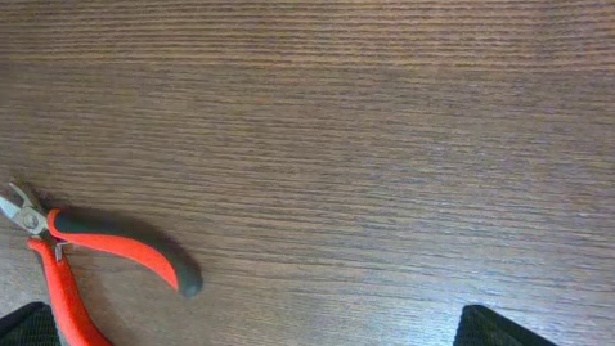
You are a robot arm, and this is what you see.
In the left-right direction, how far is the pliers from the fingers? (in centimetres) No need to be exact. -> Left by 10 centimeters.
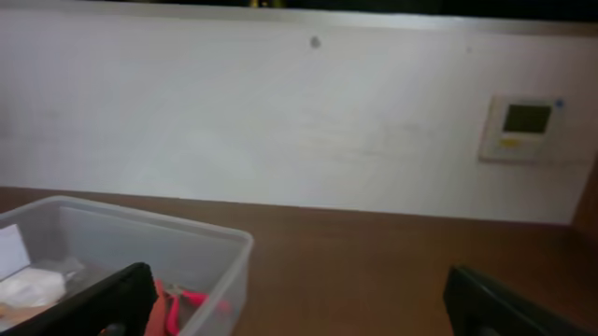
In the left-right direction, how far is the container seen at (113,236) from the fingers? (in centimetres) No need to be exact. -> Left by 25 centimeters.
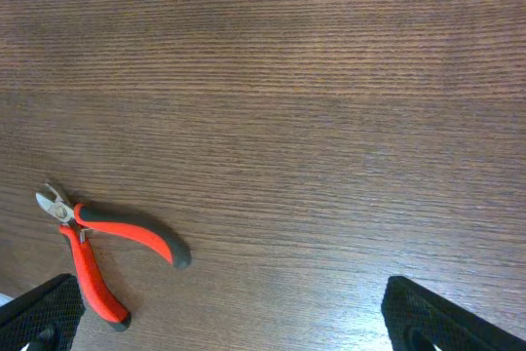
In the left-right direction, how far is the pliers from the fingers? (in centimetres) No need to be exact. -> Left by 10 centimeters.
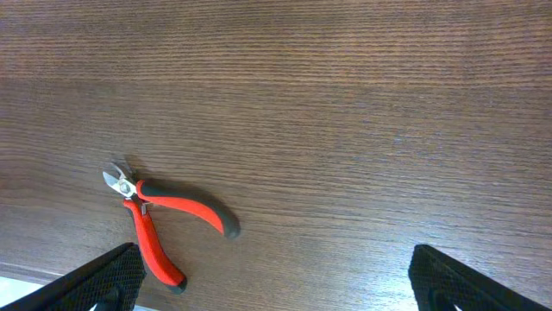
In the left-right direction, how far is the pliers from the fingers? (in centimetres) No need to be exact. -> Left by 10 centimeters.
